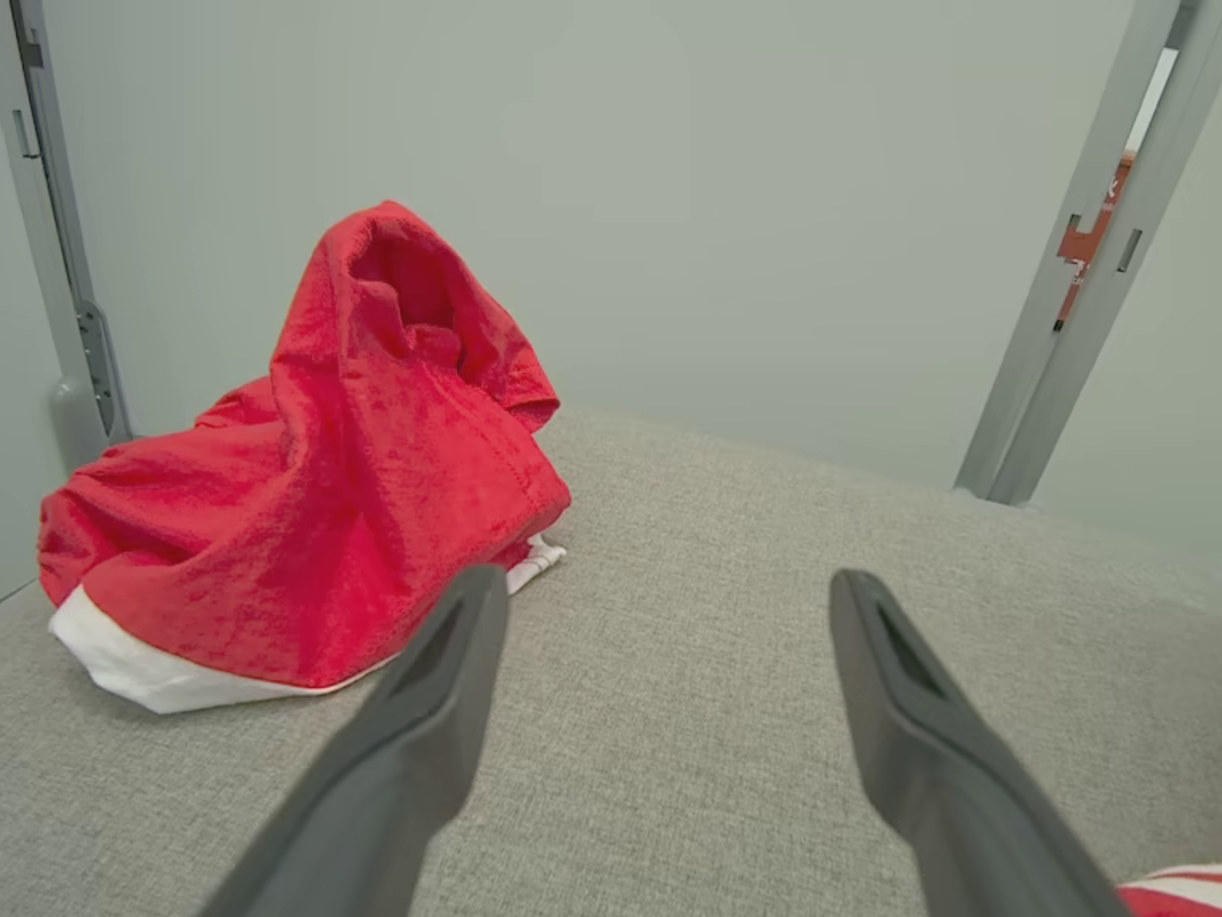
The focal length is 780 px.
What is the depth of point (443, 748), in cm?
8.2
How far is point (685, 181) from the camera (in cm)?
67.9
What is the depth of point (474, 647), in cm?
9.1
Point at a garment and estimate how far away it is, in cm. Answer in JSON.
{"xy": [264, 533], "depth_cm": 23.6}
